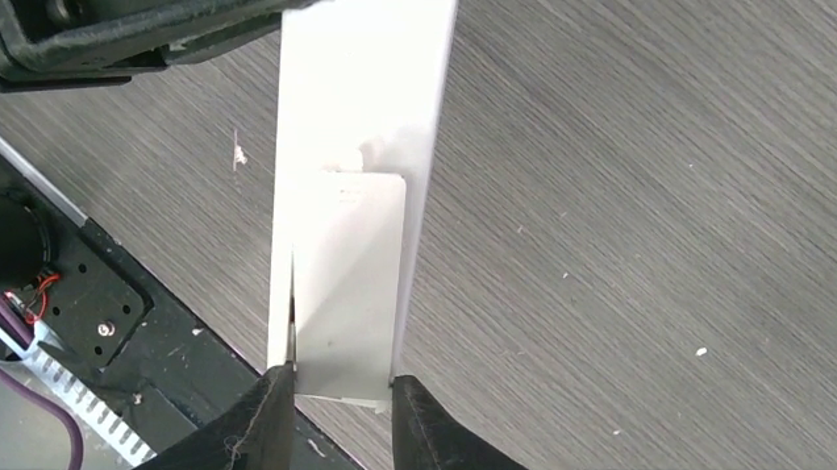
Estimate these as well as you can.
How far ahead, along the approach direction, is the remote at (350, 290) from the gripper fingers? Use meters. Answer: 0.01 m
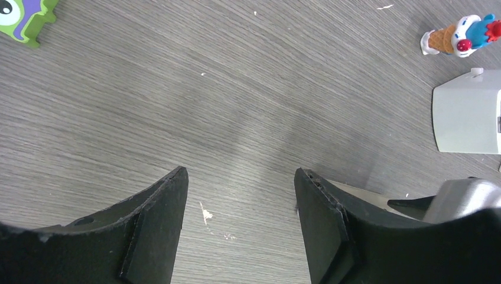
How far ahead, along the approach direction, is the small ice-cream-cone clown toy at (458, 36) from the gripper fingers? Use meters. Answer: 0.17 m
